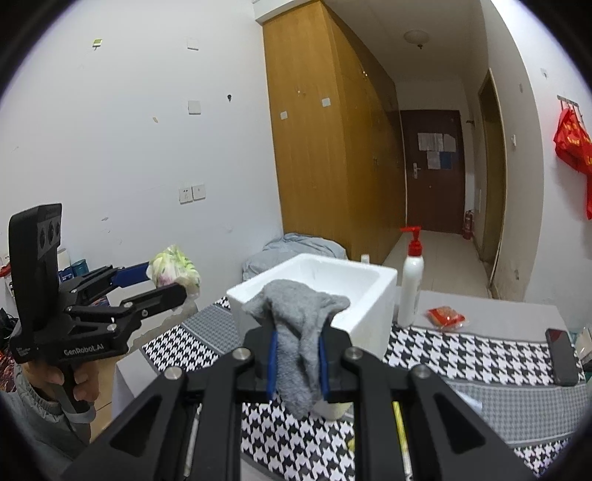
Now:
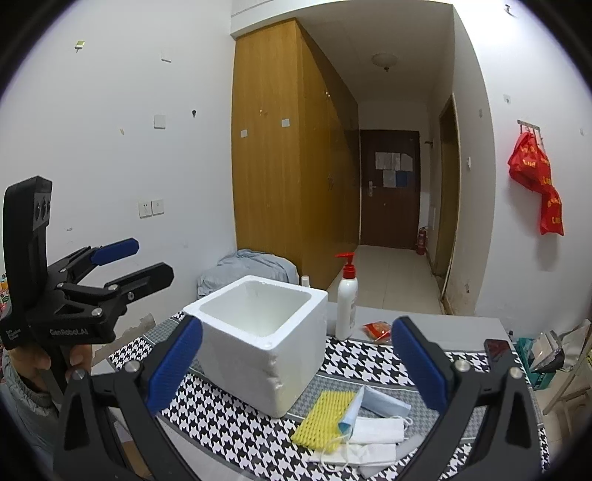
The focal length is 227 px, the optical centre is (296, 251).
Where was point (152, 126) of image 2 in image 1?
[187, 112]
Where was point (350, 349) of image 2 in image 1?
[413, 337]
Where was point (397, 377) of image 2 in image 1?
[464, 371]
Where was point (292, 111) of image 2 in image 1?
[331, 91]
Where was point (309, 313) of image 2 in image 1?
[382, 292]
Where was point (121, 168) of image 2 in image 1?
[157, 156]
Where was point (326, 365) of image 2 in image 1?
[388, 356]
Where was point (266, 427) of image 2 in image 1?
[320, 431]
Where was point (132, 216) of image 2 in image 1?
[172, 202]
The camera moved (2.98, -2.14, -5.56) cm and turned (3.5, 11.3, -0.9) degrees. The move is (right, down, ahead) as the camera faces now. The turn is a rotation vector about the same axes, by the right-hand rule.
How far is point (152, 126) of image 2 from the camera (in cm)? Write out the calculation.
Match in image 1: (187, 112)
Lens distortion: too large to triangulate
Depth ≈ 97.6 cm
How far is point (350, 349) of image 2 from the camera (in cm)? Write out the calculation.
Match in image 1: (413, 337)
Lens distortion: too large to triangulate
Depth ≈ 45.4 cm
